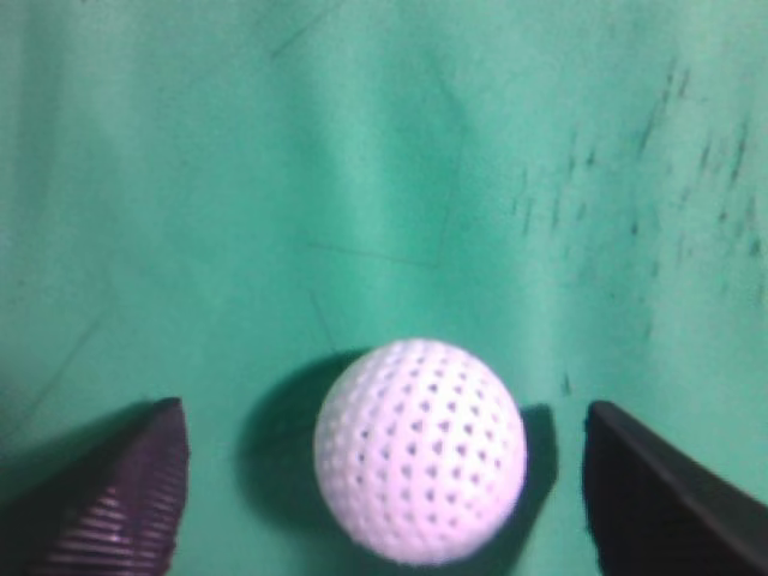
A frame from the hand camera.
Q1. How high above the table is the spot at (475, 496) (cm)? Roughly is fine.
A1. 4 cm

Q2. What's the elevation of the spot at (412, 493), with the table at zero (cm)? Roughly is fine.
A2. 4 cm

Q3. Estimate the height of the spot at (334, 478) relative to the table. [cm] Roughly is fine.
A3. 4 cm

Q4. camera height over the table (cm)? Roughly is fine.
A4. 14 cm

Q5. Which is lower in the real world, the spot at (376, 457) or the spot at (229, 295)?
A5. the spot at (229, 295)

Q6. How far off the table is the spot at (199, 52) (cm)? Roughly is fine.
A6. 0 cm

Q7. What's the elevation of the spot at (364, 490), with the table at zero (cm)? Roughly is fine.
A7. 4 cm

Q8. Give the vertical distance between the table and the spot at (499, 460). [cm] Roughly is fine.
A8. 4 cm

